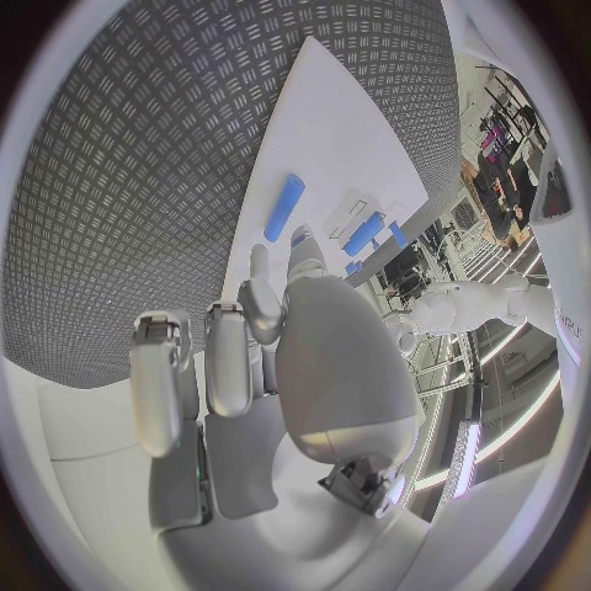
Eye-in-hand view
The direct distance between the surface at (x=182, y=286) and the board located at (x=314, y=137) works out to 6.8 in.
The direct distance between the surface at (x=404, y=163) and the bar located at (x=285, y=207) works out to 6.6 in.
The direct distance between the surface at (x=374, y=131) and the surface at (x=410, y=177) works out to 5.2 in.
The direct distance between the surface at (x=249, y=171) and the surface at (x=392, y=286) works out to 80.6 in.
The depth of the board located at (x=314, y=137) is 3.8 in.
The camera depth at the bar located at (x=285, y=207) is 4.9 in.
Measured from the camera, the surface at (x=410, y=177) is 7.2 in away.
